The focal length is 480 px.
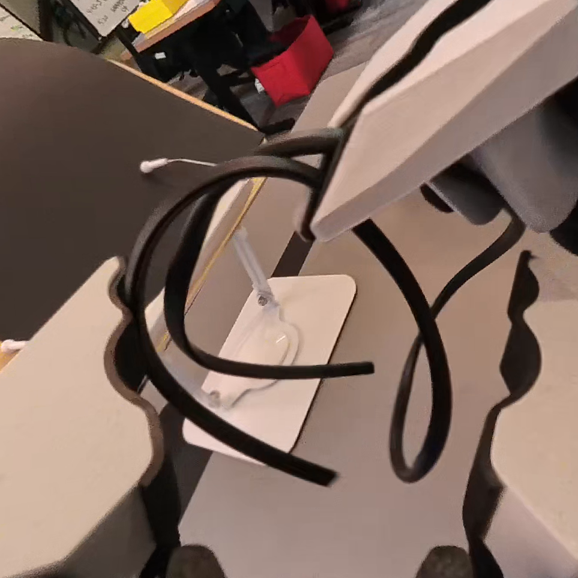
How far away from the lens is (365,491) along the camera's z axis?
0.385 meters

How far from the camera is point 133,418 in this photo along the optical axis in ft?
0.262

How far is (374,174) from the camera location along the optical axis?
96mm

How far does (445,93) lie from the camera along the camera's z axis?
92mm

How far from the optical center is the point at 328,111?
853 millimetres
